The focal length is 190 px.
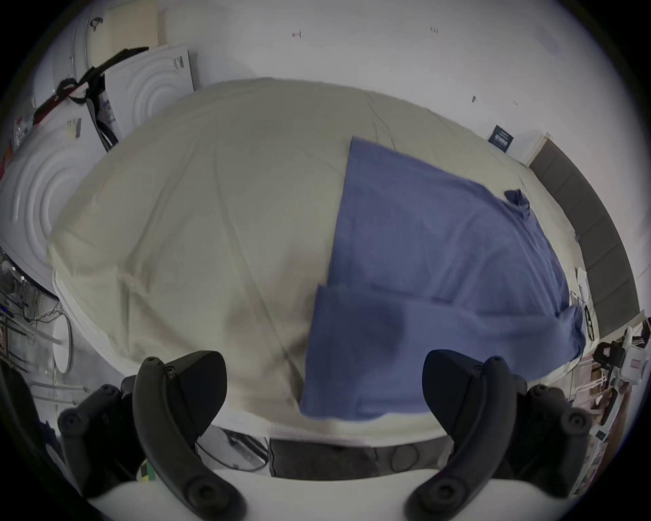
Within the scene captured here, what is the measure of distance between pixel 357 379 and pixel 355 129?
45.8cm

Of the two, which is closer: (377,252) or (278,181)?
(377,252)

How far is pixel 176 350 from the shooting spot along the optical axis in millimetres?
138

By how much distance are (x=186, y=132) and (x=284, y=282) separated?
0.47 metres

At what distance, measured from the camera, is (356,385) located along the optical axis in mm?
147

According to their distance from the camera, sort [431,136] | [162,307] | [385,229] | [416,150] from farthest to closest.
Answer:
1. [431,136]
2. [416,150]
3. [385,229]
4. [162,307]

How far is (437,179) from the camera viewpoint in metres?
0.31

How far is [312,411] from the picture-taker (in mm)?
132

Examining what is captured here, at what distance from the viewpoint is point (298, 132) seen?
1.074ft

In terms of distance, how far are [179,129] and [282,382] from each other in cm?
60.3

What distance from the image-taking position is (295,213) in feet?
0.75

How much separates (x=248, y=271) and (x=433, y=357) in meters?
0.18

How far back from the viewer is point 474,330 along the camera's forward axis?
0.572 feet

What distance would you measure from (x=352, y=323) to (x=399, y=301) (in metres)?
0.06

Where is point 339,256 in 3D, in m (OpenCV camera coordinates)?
(0.014, -0.005, 0.207)

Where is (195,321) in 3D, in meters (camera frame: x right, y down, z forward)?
(-0.129, 0.059, 0.156)

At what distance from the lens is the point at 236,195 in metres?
0.23

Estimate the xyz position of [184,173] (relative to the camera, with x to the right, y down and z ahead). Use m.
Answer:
(-0.242, -0.149, 0.249)

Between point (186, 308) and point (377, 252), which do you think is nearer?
point (186, 308)

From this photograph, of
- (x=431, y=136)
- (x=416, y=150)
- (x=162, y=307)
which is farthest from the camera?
(x=431, y=136)

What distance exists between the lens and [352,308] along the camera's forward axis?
18.0 cm

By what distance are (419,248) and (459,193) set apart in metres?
0.20

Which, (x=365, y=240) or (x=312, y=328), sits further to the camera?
(x=365, y=240)
